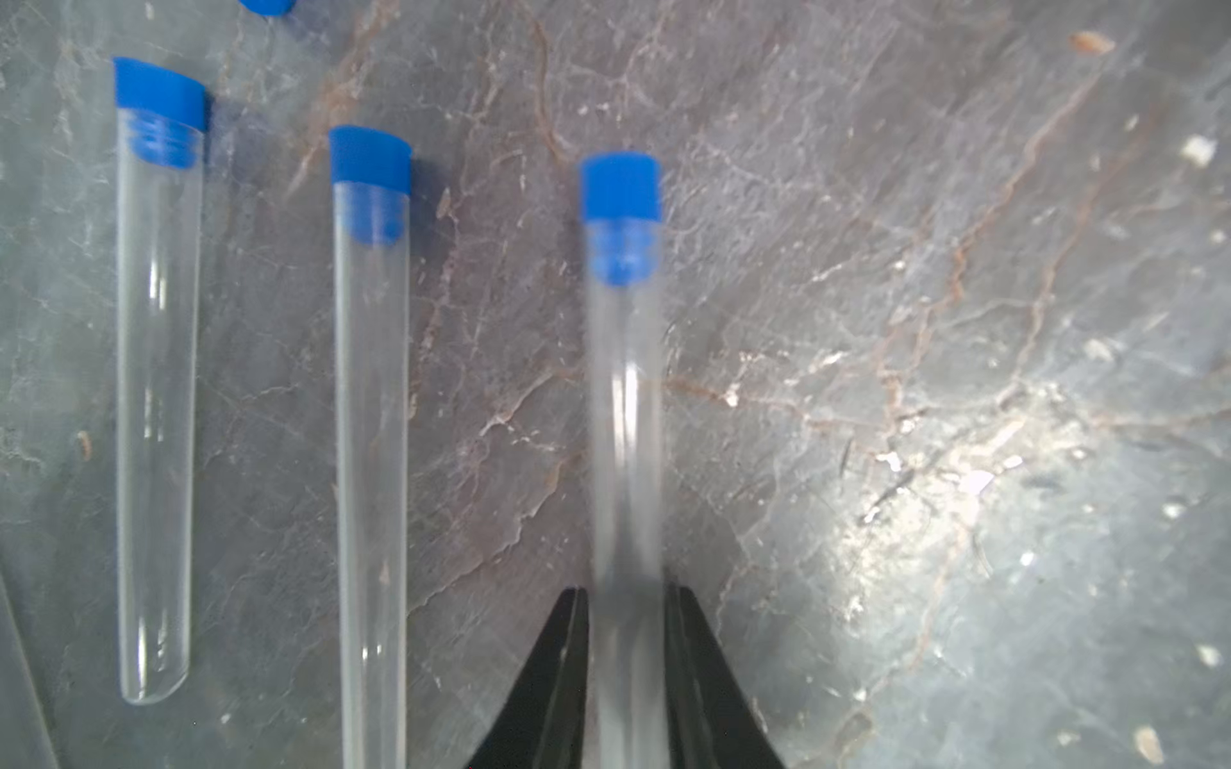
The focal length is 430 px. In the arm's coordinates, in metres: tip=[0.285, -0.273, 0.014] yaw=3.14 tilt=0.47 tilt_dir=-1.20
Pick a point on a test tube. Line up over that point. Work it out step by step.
Test tube: at (160, 100)
Going straight down, the gripper lands at: (624, 612)
Error right in the image ≈ -0.113 m
Error up in the image ≈ 0.113 m
Image right, in the arm's axes = (cos(yaw), sin(yaw)) = (cos(3.14), sin(3.14)) = (-1.000, 0.002)
Image up, in the arm's axes = (-sin(yaw), cos(yaw)) = (-0.002, -1.000)
Move = error right × image right + error up × image up = -0.113 × (-1.000, 0.002) + 0.113 × (-0.002, -1.000) = (0.113, -0.113) m
New position = tip + move = (0.285, -0.273) + (0.113, -0.113) = (0.398, -0.386) m
Distance to move = √(0.113² + (-0.113)²) = 0.160 m
Lined up before moving (within 0.02 m)? 0.160 ≥ 0.02, so no
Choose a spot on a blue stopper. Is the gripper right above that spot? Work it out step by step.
Blue stopper: at (617, 174)
Going straight down, the gripper lands at: (624, 612)
Error right in the image ≈ 0.000 m
Error up in the image ≈ 0.089 m
Image right, in the arm's axes = (cos(yaw), sin(yaw)) = (cos(3.14), sin(3.14)) = (-1.000, 0.002)
Image up, in the arm's axes = (-sin(yaw), cos(yaw)) = (-0.002, -1.000)
Move = error right × image right + error up × image up = 0.000 × (-1.000, 0.002) + 0.089 × (-0.002, -1.000) = (0.000, -0.089) m
New position = tip + move = (0.285, -0.273) + (0.000, -0.089) = (0.285, -0.362) m
Distance to move = √(0.000² + (-0.089)²) = 0.089 m
Lined up (within 0.02 m)? 0.089 ≥ 0.02, so no
